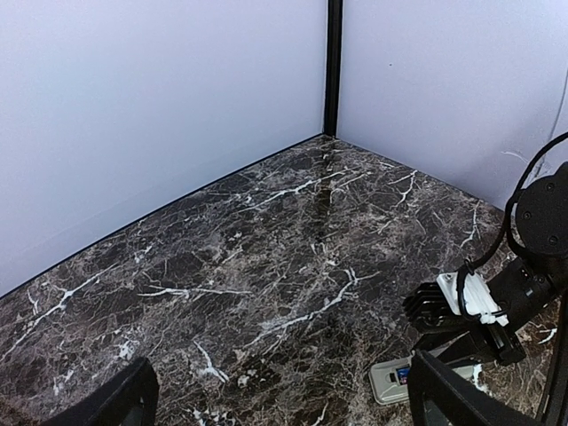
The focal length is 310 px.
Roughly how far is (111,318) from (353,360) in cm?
33.3

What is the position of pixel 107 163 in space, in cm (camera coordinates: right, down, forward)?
(-30.6, -9.2, 49.1)

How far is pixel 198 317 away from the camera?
385 mm

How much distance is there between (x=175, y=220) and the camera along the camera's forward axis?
1.810 feet

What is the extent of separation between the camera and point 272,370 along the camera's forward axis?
324 millimetres

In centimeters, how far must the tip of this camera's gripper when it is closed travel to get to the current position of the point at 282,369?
26.5

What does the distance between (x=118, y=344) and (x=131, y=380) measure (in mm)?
338

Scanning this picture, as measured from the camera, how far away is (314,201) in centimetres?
59.1

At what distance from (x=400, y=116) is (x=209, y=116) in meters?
0.496

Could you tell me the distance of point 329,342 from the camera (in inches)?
13.89

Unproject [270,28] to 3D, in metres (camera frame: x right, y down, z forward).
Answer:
(-0.014, -0.427, 0.614)

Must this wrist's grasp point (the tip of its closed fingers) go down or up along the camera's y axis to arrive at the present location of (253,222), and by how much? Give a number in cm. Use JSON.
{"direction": "up", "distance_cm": 3.9}

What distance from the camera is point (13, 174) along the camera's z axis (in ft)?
1.202

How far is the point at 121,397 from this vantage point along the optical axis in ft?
0.221

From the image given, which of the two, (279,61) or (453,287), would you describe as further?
(279,61)

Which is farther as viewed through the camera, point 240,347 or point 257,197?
point 257,197

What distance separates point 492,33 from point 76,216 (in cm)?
93.1

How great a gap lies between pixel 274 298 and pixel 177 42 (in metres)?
0.478

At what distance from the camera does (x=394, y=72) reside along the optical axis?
69.8 cm

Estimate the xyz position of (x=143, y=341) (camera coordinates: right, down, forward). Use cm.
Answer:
(-17.5, 16.7, 35.1)

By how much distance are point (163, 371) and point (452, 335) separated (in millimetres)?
321

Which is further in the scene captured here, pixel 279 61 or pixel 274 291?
pixel 279 61

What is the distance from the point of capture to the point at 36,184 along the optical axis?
403 millimetres

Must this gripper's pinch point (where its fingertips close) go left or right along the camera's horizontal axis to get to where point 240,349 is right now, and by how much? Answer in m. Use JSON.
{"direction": "left", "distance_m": 0.046}

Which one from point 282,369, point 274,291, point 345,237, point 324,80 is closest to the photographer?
point 282,369

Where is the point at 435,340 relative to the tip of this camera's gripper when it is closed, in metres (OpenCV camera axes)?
(0.153, 0.069, 0.160)

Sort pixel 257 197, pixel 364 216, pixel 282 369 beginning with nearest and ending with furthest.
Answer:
pixel 282 369 < pixel 364 216 < pixel 257 197
